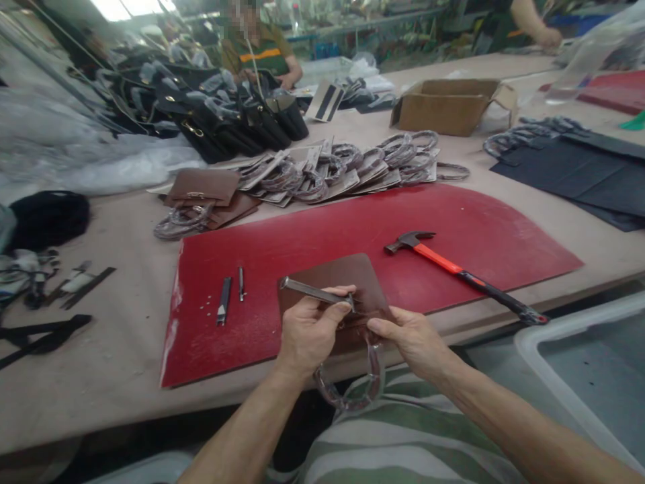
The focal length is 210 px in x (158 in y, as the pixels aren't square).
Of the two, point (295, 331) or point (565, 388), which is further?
point (565, 388)

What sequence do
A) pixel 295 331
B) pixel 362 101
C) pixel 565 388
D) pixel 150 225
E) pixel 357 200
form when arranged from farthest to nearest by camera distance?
pixel 362 101, pixel 150 225, pixel 357 200, pixel 565 388, pixel 295 331

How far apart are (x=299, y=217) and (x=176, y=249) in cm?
31.8

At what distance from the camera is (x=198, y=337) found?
1.236 feet

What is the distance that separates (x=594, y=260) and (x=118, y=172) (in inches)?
49.82

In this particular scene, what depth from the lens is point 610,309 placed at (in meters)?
0.343

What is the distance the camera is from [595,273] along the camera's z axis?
1.096 ft

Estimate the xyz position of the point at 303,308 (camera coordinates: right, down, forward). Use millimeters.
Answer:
(-21, 109, 265)

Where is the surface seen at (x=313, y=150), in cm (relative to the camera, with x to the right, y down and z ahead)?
(-2.1, -34.5, 61.2)

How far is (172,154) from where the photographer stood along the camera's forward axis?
0.795 metres

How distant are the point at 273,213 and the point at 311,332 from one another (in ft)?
1.425

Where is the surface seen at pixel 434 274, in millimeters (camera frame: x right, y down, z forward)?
(205, 79, 373)

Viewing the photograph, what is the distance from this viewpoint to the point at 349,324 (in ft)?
0.983

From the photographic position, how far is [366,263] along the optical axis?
0.348 metres

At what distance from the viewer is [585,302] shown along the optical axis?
404mm

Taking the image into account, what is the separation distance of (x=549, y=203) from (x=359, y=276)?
1.641ft

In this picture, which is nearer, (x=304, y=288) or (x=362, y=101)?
(x=304, y=288)

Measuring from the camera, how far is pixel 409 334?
0.817 ft

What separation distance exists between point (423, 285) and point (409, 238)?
4.68 inches

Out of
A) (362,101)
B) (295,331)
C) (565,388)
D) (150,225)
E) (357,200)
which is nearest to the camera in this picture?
(295,331)

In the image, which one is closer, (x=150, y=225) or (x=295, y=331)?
(x=295, y=331)

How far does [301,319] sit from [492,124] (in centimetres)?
105.7

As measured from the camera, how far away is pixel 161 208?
2.175ft
